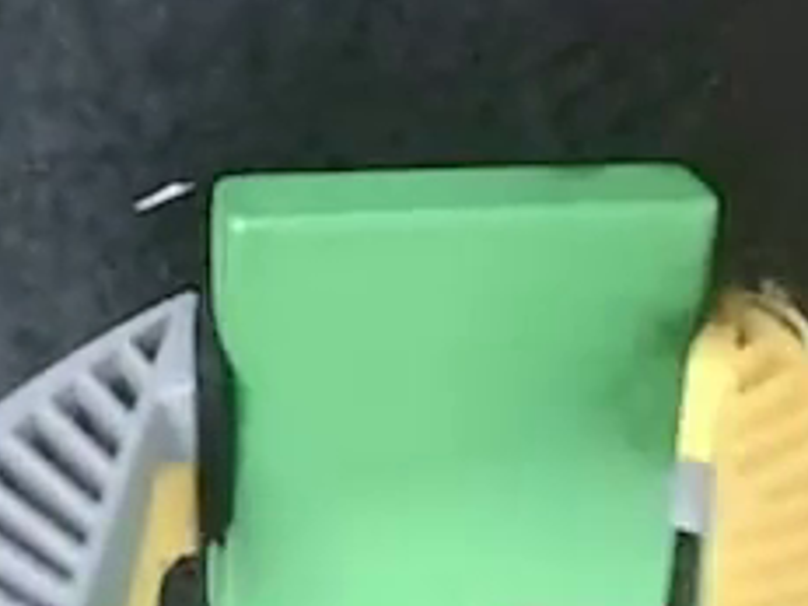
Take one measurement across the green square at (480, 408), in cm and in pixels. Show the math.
Actual span ≈ 3.1 cm
Opposite edges: (236, 408), (676, 408)
Apparent span = 676 - 236 = 440 px
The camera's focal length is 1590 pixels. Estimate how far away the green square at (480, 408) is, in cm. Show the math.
Depth = focal length × actual span / apparent span = 1590 × 3.1 / 440 = 11.2 cm
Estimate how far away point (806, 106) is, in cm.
11.4
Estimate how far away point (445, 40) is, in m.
0.112
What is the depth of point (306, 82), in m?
0.113
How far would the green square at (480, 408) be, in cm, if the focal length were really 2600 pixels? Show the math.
Depth = focal length × actual span / apparent span = 2600 × 3.1 / 440 = 18.3 cm
